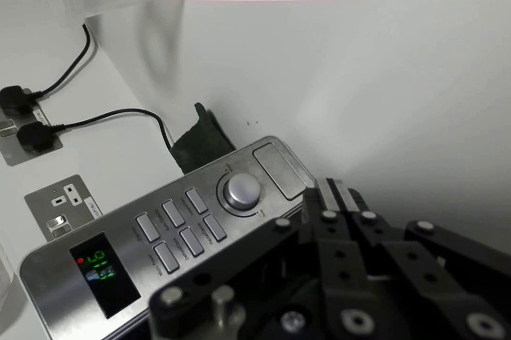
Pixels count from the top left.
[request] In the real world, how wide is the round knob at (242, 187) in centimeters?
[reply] 3
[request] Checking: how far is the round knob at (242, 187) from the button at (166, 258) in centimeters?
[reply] 8
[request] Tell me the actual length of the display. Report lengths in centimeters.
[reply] 5
